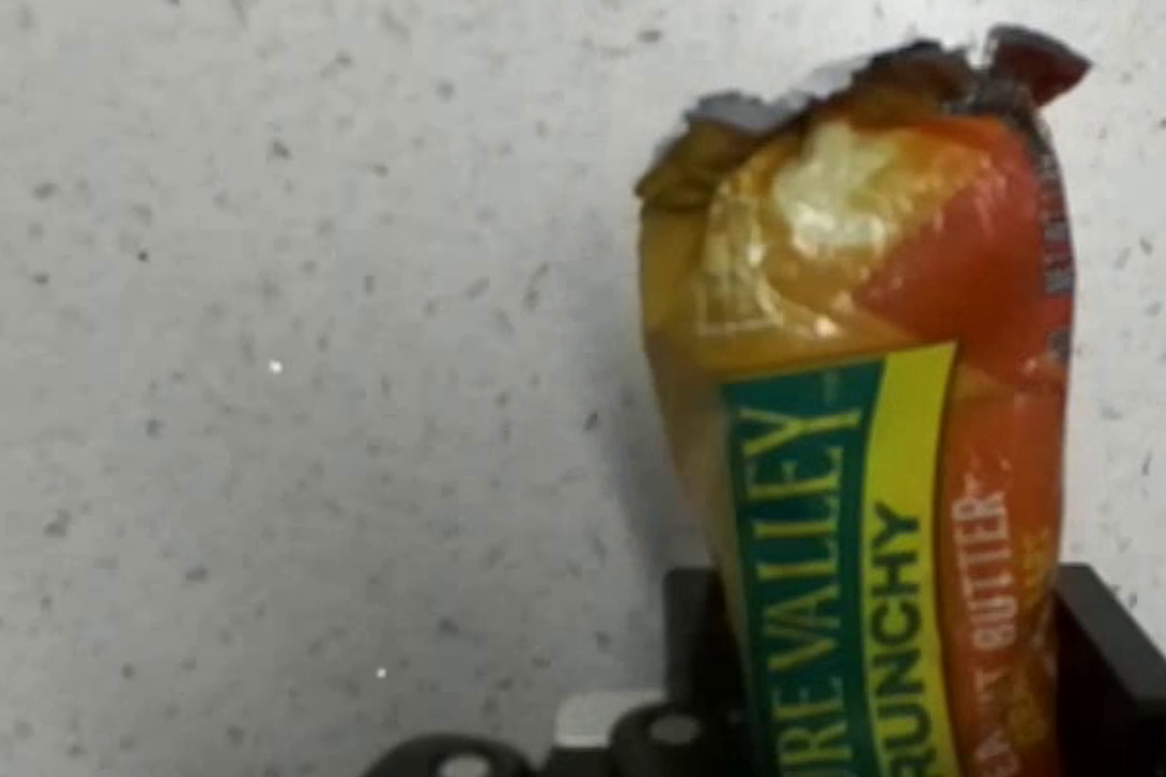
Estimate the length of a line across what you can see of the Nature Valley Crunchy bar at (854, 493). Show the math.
Actual size ≈ 3.8 cm
Opposite edges: (684, 494), (1062, 492)
Apparent size = √((1062 - 684)² + (494 - 492)²) = 378 px
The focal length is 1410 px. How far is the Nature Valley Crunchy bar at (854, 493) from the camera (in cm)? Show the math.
Distance = focal length × actual size / apparent size = 1410 × 3.8 / 378 = 14.2 cm
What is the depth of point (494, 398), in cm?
19.8
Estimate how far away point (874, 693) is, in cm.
13.9
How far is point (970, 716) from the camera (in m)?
0.141
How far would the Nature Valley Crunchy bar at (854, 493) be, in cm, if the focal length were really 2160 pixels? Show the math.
Distance = focal length × actual size / apparent size = 2160 × 3.8 / 378 = 21.7 cm
